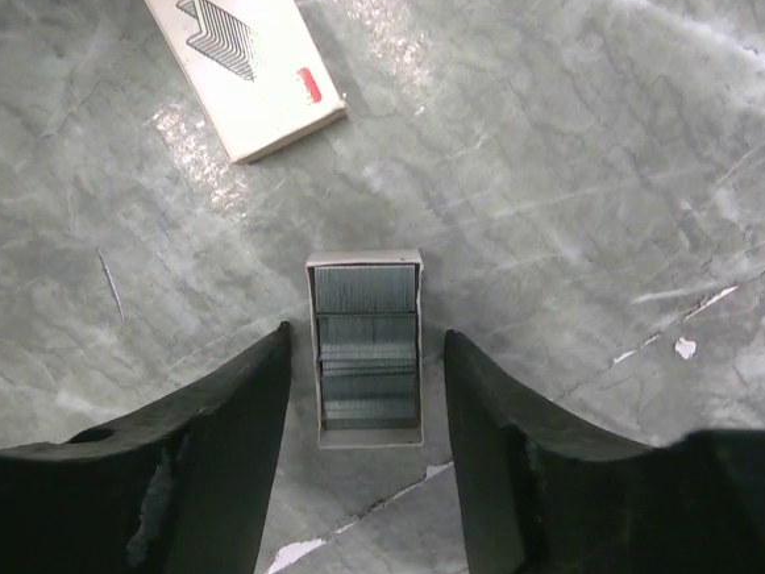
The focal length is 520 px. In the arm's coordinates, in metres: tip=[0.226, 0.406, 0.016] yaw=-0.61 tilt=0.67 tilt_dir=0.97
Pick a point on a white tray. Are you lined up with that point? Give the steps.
White tray: at (364, 258)
Where the gripper would land if lowered vertically: (365, 344)
Offset right in the picture ≈ 0.000 m
Offset up in the picture ≈ 0.026 m
Picture right, in the arm's axes = (cos(yaw), sin(yaw)) = (cos(-0.61), sin(-0.61)) = (0.820, -0.573)
Picture up, in the arm's axes = (-sin(yaw), cos(yaw)) = (0.573, 0.820)
Move = offset right × picture right + offset up × picture up = 0.000 × (0.820, -0.573) + 0.026 × (0.573, 0.820) = (0.015, 0.021) m
Goal = tip + move = (0.226, 0.406) + (0.015, 0.021) = (0.241, 0.427) m
Distance to move = √(0.015² + 0.021²) = 0.026 m
Lined up (within 0.02 m)? 0.026 ≥ 0.02, so no
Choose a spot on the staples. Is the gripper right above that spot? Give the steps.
Staples: at (364, 303)
Where the gripper would land if lowered vertically: (365, 344)
Offset right in the picture ≈ 0.001 m
Offset up in the picture ≈ 0.015 m
Picture right, in the arm's axes = (cos(yaw), sin(yaw)) = (cos(-0.61), sin(-0.61)) = (0.820, -0.573)
Picture up, in the arm's axes = (-sin(yaw), cos(yaw)) = (0.573, 0.820)
Move = offset right × picture right + offset up × picture up = 0.001 × (0.820, -0.573) + 0.015 × (0.573, 0.820) = (0.009, 0.012) m
Goal = tip + move = (0.226, 0.406) + (0.009, 0.012) = (0.235, 0.418) m
Distance to move = √(0.009² + 0.012²) = 0.015 m
Lined up (within 0.02 m)? 0.015 < 0.02, so yes
